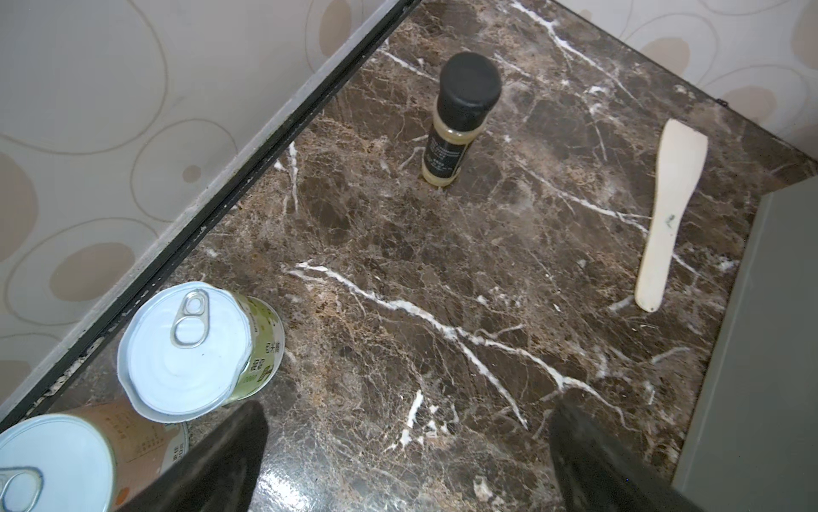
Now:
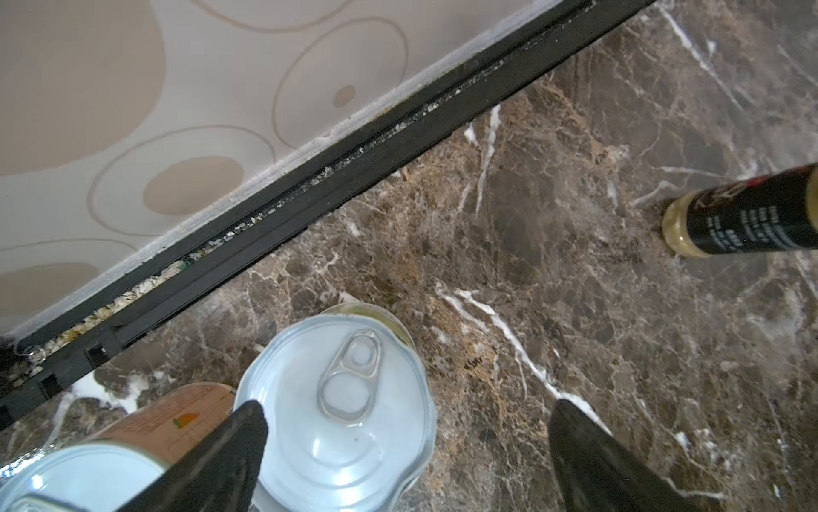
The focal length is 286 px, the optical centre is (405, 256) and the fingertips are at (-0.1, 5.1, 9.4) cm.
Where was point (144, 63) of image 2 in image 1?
[17, 195]
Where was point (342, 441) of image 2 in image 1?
[194, 359]
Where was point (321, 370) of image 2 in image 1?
[171, 323]
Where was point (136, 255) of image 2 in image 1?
[61, 344]
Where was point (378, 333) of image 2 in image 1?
[203, 289]
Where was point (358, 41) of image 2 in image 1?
[179, 137]
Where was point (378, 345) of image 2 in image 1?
[205, 296]
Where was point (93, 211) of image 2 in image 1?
[13, 311]
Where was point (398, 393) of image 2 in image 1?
[223, 318]
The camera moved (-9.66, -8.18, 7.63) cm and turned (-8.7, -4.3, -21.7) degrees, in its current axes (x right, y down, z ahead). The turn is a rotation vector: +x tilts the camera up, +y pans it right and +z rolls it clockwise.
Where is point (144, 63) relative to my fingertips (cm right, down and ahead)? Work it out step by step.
In image 1: (17, 195)
Lens distortion: small, but non-square pixels can throw off triangulation
Depth by eye ≈ 10.9 cm
Right of the camera ≈ -10.0 cm
Down from the camera ≈ -6.9 cm
Offset = (right, down, depth) - fingertips = (-10.0, -6.9, 10.9) - (-0.1, 5.1, 9.4) = (-9.9, -12.0, 1.5) cm
Is that point where the fingertips would close? no
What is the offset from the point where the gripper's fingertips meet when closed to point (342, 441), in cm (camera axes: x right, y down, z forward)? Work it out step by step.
In image 1: (194, 359)
Lens distortion: small
Without the rotation = (194, 359) rotated by (8.7, 4.3, 21.7) degrees = (216, 235)
Parallax in y = 235 - 441 = -206 px
Pixels from centre = 235 - 256 = -21 px
Depth = (focal length · move down - pixels from centre · move ahead) / parallax = (286 · (-8.18) - (-21) · 7.63) / (-206) = (-2339.48 - (-160.23)) / (-206) = -2179.25 / (-206) = 10.6 cm
Right of the camera ≈ -2.3 cm
Down from the camera ≈ 6.4 cm
Offset = (right, down, depth) - fingertips = (-2.3, 6.4, 10.6) - (-0.1, 5.1, 9.4) = (-2.2, 1.3, 1.2) cm
Is that point where the fingertips would close? maybe
